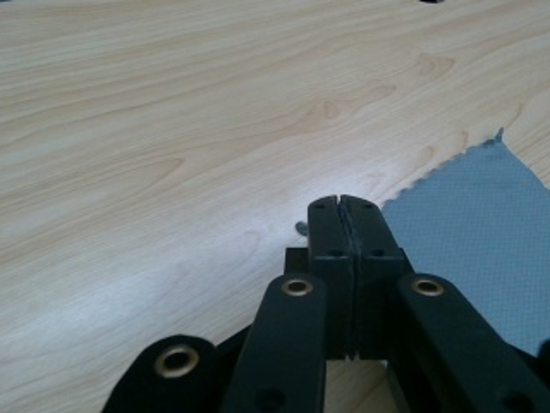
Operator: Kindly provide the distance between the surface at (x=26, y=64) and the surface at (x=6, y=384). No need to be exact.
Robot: 8 in
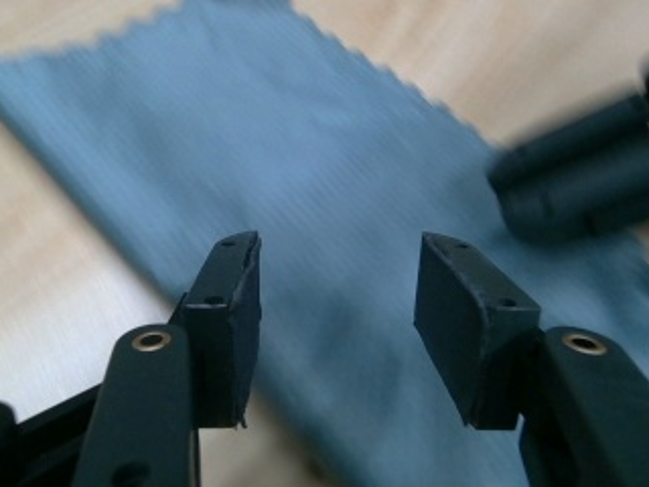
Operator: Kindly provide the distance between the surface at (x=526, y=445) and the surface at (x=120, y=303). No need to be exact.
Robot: 4 in
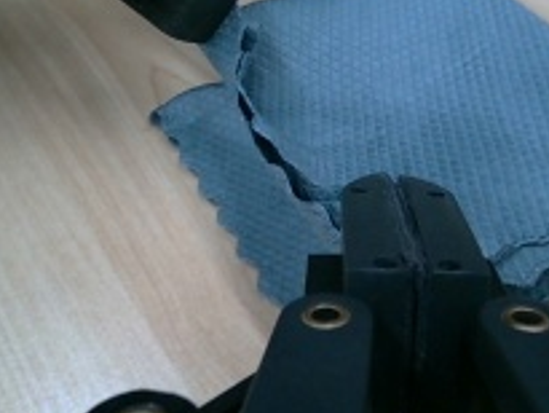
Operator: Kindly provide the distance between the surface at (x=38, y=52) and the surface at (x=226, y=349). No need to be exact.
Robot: 6 in
